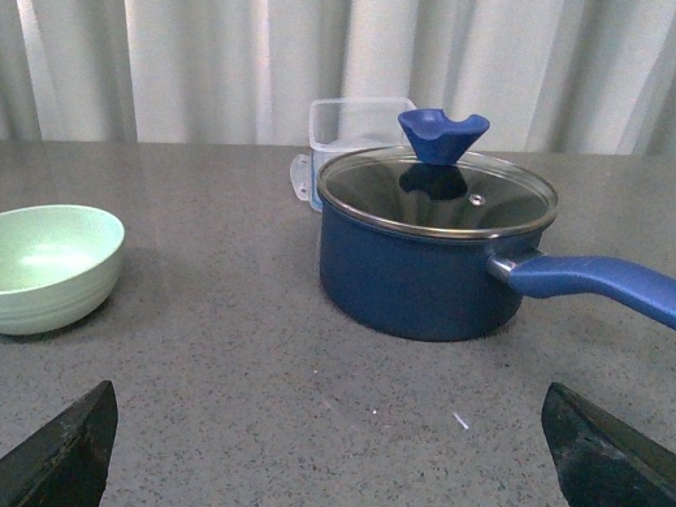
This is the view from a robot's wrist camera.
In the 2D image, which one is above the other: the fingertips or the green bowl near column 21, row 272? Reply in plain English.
In the 2D image, the green bowl near column 21, row 272 is above the fingertips.
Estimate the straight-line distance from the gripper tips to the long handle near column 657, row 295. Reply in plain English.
Roughly 0.228 metres.
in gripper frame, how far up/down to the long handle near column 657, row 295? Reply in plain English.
The gripper should go 0.061 metres down.
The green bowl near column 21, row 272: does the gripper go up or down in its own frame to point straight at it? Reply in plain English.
The gripper should go down.
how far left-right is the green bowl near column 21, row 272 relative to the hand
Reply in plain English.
It's 0.220 metres to the left.
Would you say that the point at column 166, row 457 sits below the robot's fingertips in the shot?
Yes.
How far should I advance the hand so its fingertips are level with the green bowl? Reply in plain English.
It's 0.293 metres.
